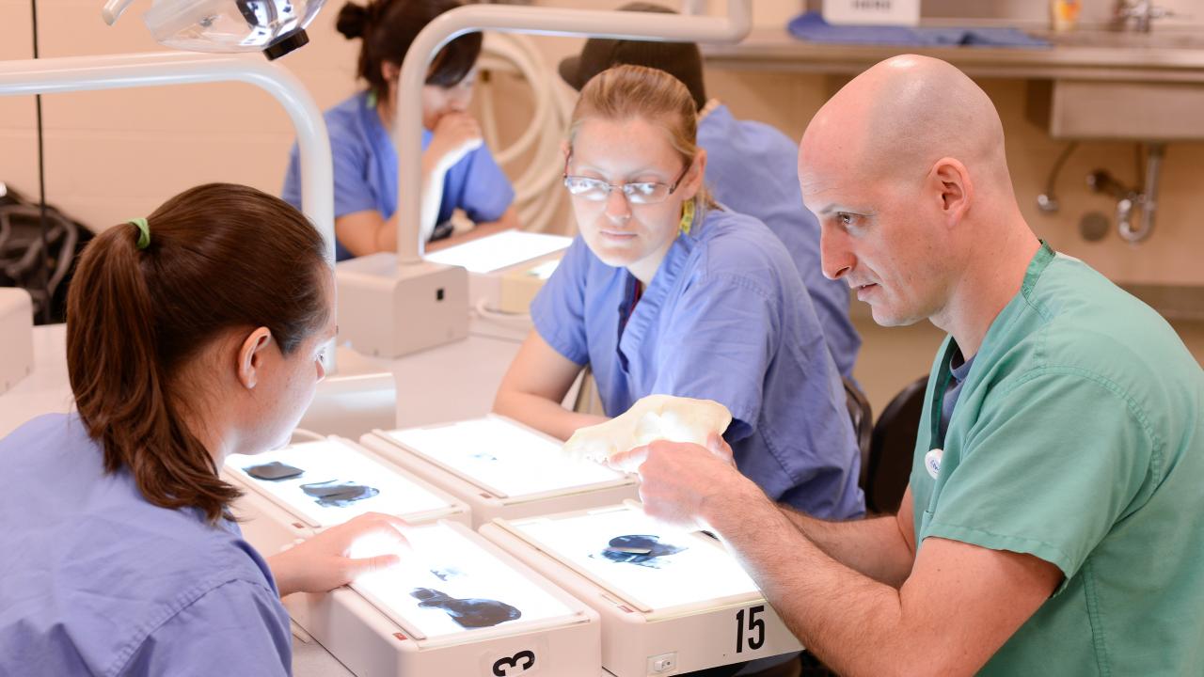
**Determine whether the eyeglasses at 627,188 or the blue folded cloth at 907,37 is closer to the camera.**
The eyeglasses.

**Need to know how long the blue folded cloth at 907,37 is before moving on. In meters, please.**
0.62 m.

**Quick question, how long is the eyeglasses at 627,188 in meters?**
0.15 m.

